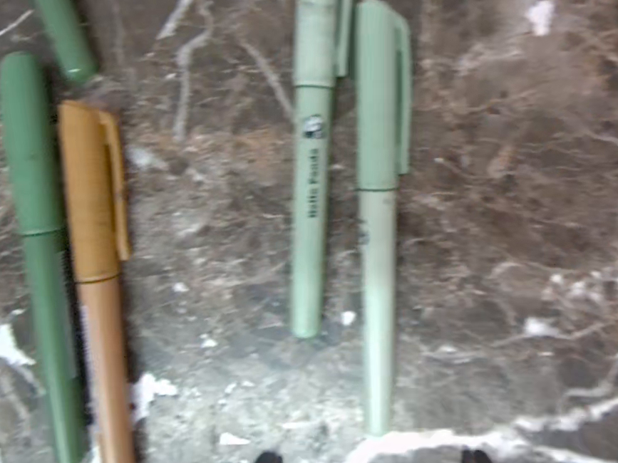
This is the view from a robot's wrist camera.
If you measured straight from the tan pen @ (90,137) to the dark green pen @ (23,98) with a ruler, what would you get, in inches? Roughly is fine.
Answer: 1 inch
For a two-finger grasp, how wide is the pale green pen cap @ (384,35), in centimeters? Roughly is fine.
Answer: 2 centimeters
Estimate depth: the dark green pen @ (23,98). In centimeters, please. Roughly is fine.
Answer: 16 centimeters
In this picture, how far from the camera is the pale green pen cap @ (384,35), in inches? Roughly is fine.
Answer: 6 inches
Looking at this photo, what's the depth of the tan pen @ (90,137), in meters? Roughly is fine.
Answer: 0.16 meters
